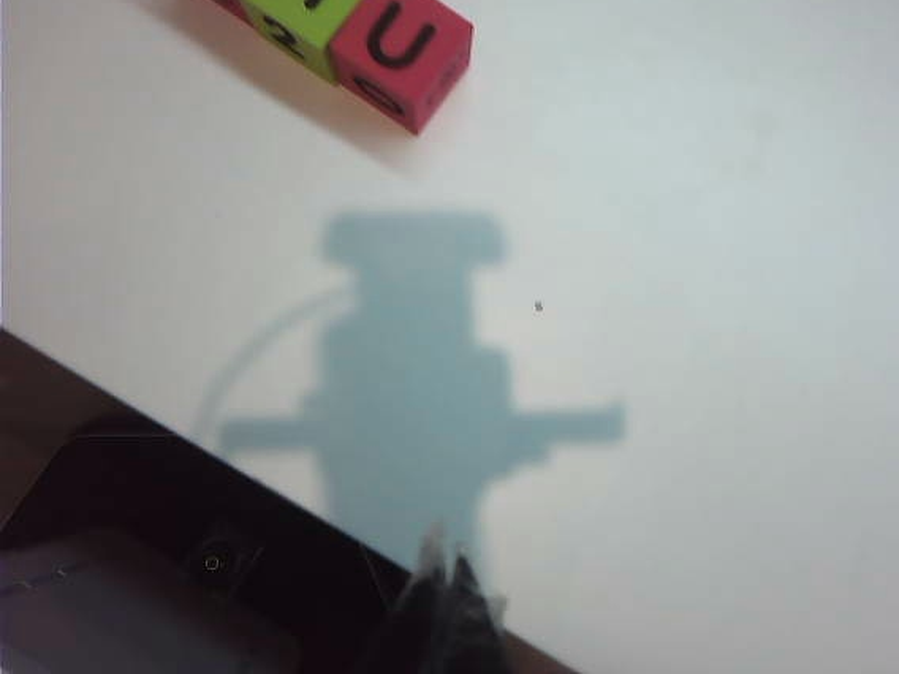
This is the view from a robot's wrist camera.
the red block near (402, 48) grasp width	5.9cm.
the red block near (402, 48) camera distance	34.9cm.
